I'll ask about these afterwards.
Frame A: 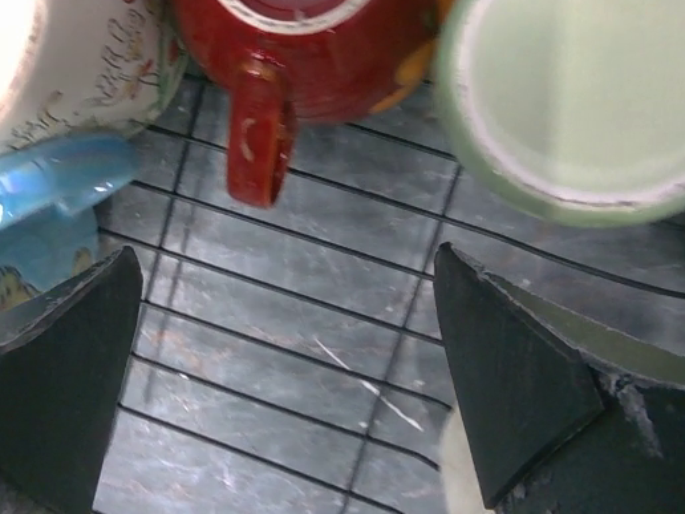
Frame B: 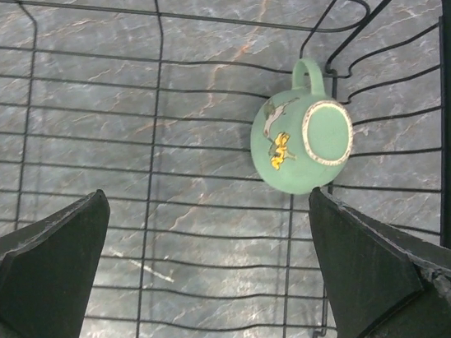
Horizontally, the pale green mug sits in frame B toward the right.
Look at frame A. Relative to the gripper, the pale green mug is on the right.
